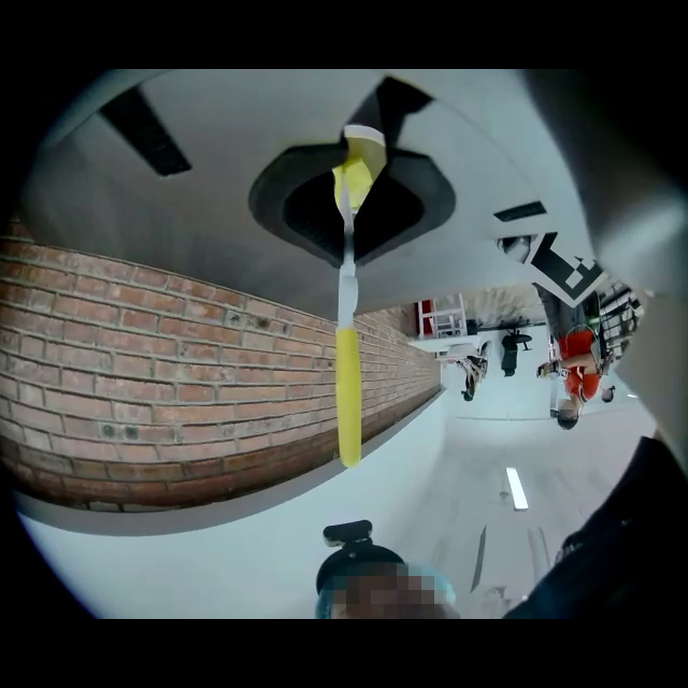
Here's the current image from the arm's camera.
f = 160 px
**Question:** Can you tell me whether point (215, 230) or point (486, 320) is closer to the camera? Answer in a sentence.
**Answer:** The nearer one is point (215, 230).

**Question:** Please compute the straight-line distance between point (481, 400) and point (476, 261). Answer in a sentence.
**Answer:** They're about 3653 mm apart.

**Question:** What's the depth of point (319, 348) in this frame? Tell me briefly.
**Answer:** About 687 mm.

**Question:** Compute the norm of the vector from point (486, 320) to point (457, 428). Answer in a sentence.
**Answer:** I get 2438 mm.

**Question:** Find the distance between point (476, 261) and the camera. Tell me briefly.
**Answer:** 307 mm or so.

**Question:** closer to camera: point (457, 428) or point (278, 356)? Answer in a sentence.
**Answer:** Point (278, 356) is in front.

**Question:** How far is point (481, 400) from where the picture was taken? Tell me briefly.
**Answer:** Maybe 2618 mm.

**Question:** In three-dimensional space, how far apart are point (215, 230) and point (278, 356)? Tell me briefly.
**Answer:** Close to 420 mm.

